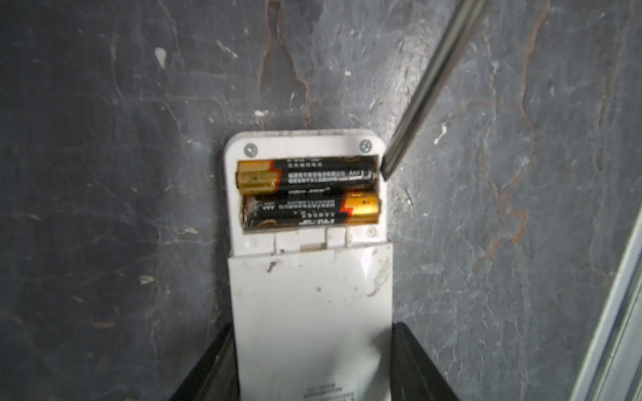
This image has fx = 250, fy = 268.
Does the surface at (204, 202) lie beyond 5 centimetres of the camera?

Yes

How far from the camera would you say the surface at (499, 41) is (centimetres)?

9.9 centimetres

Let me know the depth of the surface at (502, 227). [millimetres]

113 millimetres

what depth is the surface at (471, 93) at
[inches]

4.0 inches

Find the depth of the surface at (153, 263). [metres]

0.087 metres

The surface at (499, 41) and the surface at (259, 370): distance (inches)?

5.7 inches

